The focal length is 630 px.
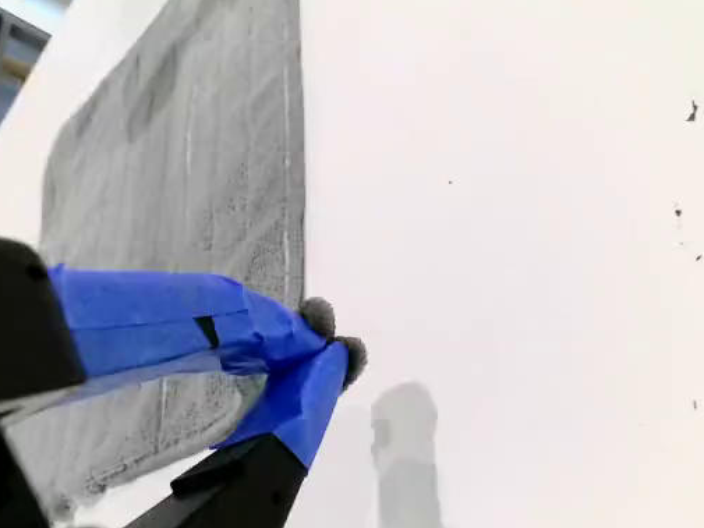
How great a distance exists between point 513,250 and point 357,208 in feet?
0.214

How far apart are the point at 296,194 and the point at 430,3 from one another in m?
0.077

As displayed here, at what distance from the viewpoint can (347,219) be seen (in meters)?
0.199

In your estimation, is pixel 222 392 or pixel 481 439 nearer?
pixel 481 439

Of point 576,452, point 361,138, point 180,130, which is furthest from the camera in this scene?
point 180,130

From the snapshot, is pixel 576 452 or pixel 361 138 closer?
pixel 576 452

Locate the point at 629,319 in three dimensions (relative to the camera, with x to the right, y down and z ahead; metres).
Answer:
(0.053, 0.011, 0.117)

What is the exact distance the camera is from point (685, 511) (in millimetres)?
100

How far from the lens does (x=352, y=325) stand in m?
0.181

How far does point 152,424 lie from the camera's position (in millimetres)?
259

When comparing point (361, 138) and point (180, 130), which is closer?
point (361, 138)

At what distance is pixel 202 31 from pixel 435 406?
0.279 metres

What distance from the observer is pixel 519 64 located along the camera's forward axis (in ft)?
0.529

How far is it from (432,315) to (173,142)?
0.222 m

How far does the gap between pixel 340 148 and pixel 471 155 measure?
62 millimetres

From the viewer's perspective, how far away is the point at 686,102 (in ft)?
0.399

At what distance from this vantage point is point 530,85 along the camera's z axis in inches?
6.14

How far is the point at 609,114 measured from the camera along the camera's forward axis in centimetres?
13.5

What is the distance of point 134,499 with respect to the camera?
0.251m

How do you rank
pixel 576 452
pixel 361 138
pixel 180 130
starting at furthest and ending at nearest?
pixel 180 130 → pixel 361 138 → pixel 576 452

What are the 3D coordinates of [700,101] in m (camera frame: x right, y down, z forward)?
(0.067, -0.031, 0.119)

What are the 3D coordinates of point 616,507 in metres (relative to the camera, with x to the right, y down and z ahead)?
(0.047, 0.043, 0.109)

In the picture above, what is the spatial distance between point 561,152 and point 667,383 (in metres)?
0.058
